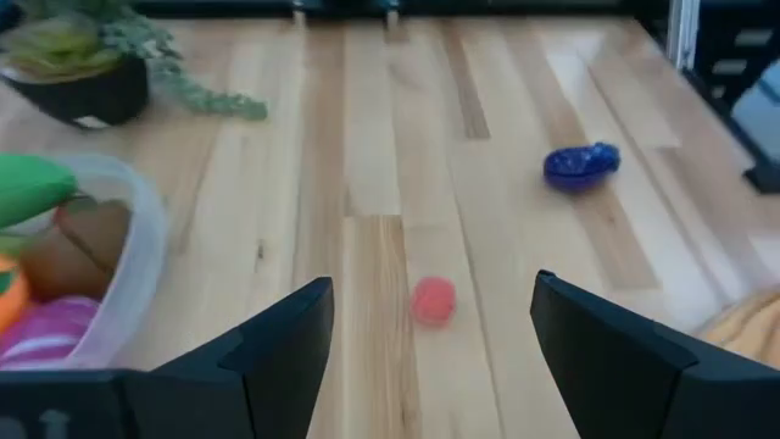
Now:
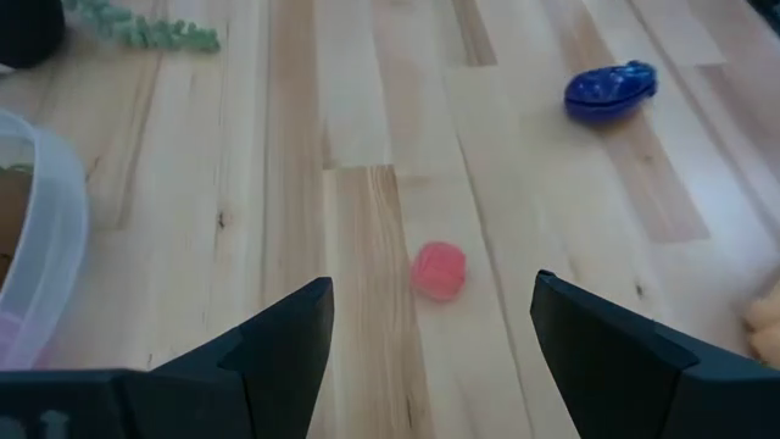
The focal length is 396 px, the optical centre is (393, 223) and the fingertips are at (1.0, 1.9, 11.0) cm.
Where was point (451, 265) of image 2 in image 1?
[443, 296]
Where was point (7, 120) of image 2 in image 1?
[113, 164]
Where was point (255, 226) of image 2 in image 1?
[287, 259]
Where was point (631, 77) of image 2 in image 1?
[597, 155]
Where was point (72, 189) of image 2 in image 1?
[152, 219]
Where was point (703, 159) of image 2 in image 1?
[657, 221]
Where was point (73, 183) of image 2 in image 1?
[154, 214]
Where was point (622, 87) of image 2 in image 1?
[589, 163]
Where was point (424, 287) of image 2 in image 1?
[420, 314]
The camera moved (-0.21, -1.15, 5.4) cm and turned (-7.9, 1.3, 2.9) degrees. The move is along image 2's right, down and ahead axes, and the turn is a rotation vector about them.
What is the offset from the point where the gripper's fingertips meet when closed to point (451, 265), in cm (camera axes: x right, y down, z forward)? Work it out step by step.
Same point in image 1: (443, 296)
Lens distortion: small
Without the rotation = (443, 296) rotated by (7.9, -1.3, -2.9) degrees = (435, 238)
Parallax in y = 238 - 265 = -27 px
Pixels from centre = 238 - 223 = 15 px
Depth = (focal length * move down - pixels from centre * move ahead) / parallax = (396 * (-1.15) - 15 * 5.4) / (-27) = (-455.4 - 81) / (-27) = -536.4 / (-27) = 19.9 cm
Right of the camera = (x - centre x) * depth / focal length = (451 - 393) * 19.9 / 396 = 2.9 cm
Down from the camera = (y - centre y) * depth / focal length = (265 - 223) * 19.9 / 396 = 2.1 cm
Offset = (right, down, depth) - fingertips = (2.9, 2.1, 19.9) - (1.0, 1.9, 11.0) = (1.9, 0.2, 8.9) cm
Would closing now pinch that exact spot? no
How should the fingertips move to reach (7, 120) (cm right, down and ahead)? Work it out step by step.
Same point in image 1: (113, 164)
Lens distortion: small
Without the rotation = (113, 164) rotated by (7.9, -1.3, -2.9) degrees = (87, 121)
Parallax in x = 87 - 7 = 80 px
Pixels from centre = 87 - 393 = -306 px
Depth = (focal length * move right - pixels from centre * move ahead) / parallax = (396 * (-0.21) - (-306) * 5.4) / 80 = (-83.16 - (-1652.4)) / 80 = 1569.24 / 80 = 19.6 cm
Right of the camera ≈ -19.3 cm
Down from the camera ≈ -5.2 cm
Offset = (right, down, depth) - fingertips = (-19.3, -5.2, 19.6) - (1.0, 1.9, 11.0) = (-20.3, -7.1, 8.6) cm
Would closing now pinch that exact spot? no
